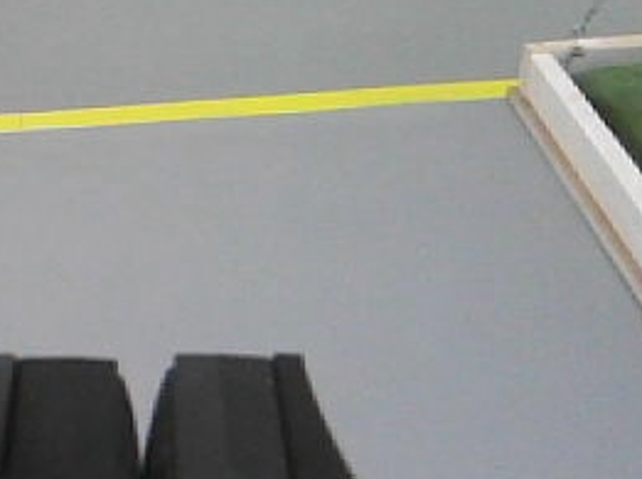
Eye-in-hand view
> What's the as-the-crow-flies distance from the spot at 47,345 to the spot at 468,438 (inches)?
I'd say 18.4 inches.
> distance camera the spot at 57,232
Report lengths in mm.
Close to 1574 millimeters.
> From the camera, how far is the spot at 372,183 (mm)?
Looks like 1682 millimeters.
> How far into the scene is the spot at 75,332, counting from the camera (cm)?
I'd say 142.0 centimeters.
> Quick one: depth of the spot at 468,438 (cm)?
I'd estimate 131.5 centimeters.
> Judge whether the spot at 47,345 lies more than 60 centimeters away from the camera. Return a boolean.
True
